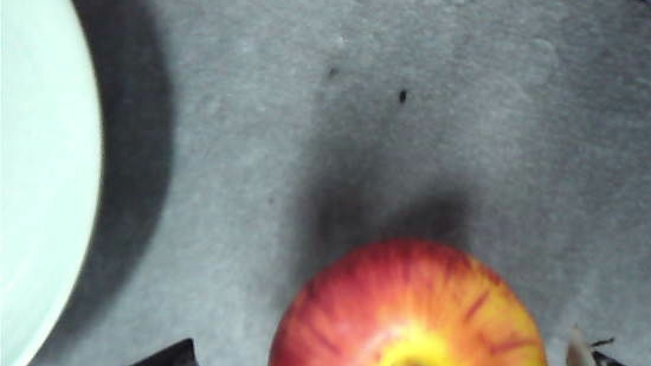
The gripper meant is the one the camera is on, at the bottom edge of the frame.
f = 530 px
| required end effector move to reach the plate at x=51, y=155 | 11.0 cm to the left, 3.8 cm up and 6.0 cm forward |
